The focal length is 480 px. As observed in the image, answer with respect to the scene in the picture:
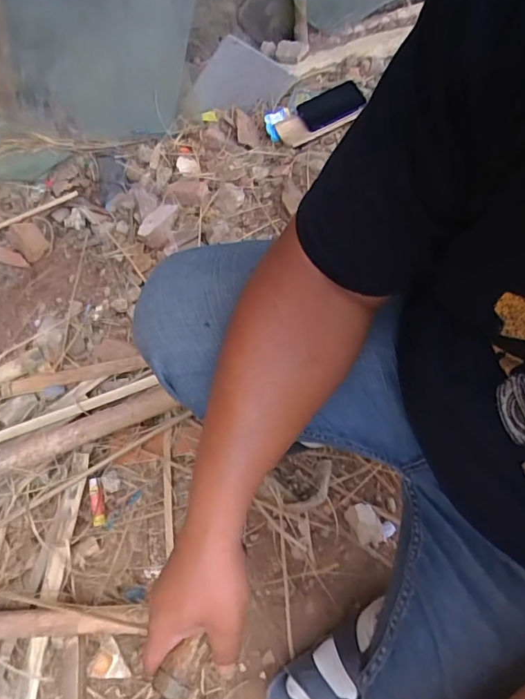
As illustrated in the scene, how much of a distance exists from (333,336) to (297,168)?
2.449ft

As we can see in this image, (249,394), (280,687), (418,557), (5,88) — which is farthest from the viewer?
(5,88)

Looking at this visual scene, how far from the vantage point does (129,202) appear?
3.291 feet

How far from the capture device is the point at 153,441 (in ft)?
2.63

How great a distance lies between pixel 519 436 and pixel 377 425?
0.525 ft

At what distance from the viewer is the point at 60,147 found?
3.392 ft

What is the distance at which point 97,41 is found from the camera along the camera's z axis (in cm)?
97.0

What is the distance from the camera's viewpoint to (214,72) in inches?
38.53

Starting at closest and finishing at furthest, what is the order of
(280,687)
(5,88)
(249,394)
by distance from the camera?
1. (249,394)
2. (280,687)
3. (5,88)

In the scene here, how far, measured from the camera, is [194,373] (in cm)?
43.9

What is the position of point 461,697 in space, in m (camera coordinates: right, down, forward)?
(0.130, 0.227, 0.318)

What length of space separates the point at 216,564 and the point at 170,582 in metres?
0.04

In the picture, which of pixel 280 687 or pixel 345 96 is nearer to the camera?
pixel 280 687

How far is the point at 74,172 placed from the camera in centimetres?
105.9

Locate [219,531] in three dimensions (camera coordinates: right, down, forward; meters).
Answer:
(-0.033, 0.138, 0.369)

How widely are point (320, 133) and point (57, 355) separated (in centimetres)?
70.5

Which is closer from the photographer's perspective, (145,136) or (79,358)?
(79,358)

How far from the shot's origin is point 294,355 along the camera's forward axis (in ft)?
1.19

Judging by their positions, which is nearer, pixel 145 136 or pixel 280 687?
pixel 280 687

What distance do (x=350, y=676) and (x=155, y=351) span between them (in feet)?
1.64

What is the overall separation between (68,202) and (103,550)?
0.69 metres

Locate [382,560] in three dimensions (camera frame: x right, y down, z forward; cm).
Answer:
(17.9, 31.5, 72.6)

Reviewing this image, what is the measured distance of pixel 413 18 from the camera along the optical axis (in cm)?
111.0
